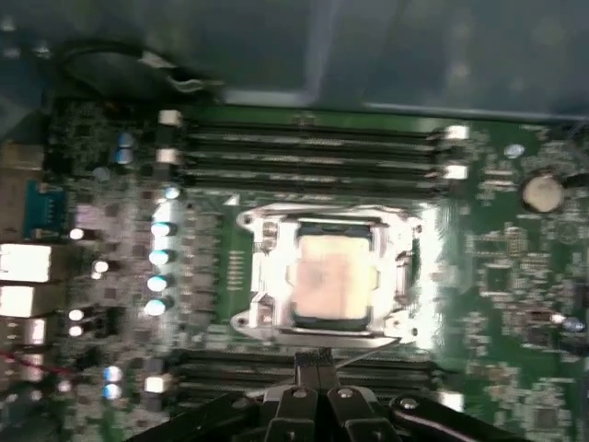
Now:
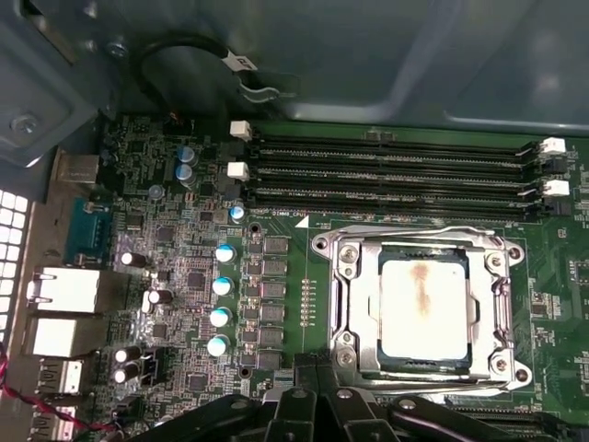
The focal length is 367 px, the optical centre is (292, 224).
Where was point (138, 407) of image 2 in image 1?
[94, 355]
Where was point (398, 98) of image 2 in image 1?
[313, 88]
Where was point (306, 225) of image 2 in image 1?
[234, 202]
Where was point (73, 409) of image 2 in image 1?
[39, 356]
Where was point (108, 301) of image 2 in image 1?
[63, 270]
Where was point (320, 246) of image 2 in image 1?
[246, 221]
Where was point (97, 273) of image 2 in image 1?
[48, 248]
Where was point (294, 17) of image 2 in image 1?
[193, 28]
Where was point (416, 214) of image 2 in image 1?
[333, 193]
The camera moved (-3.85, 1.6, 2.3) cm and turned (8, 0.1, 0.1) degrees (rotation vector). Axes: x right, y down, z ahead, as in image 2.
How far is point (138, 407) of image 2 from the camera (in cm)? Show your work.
Match in image 1: (94, 355)
Lens distortion: small
With the camera's turn undone = (94, 355) rotated by (-8, -0.1, -0.1) degrees = (81, 417)
Disparity in x = 81 - 138 = -57 px
Pixels from centre = 81 - 292 = -211 px
Depth = (focal length * move right - pixels from centre * move ahead) / disparity = (367 * (-3.85) - (-211) * 2.3) / (-57) = (-1412.95 - (-485.3)) / (-57) = -927.65 / (-57) = 16.3 cm
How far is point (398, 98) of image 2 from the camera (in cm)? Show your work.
Match in image 1: (313, 88)
Lens distortion: small
With the camera's turn undone = (313, 88) rotated by (-8, -0.1, -0.1) degrees = (311, 144)
Disparity in x = 311 - 398 = -87 px
Pixels from centre = 311 - 292 = 19 px
Depth = (focal length * move right - pixels from centre * move ahead) / disparity = (367 * (-3.85) - 19 * 2.3) / (-87) = (-1412.95 - 43.7) / (-87) = -1456.65 / (-87) = 16.7 cm
